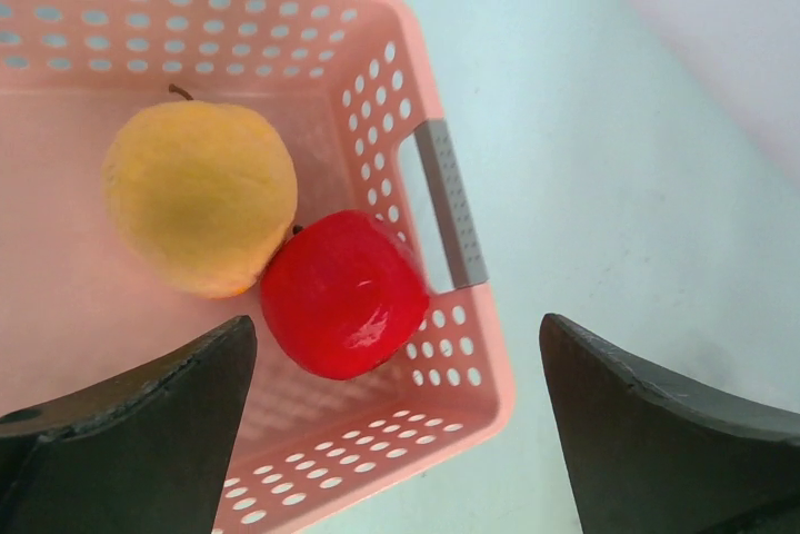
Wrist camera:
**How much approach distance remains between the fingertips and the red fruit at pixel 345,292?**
3.9 cm.

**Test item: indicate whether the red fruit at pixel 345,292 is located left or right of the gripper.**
Left.

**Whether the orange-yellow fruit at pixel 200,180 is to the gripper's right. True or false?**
False.

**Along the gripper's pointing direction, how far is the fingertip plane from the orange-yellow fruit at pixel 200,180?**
6.1 cm.

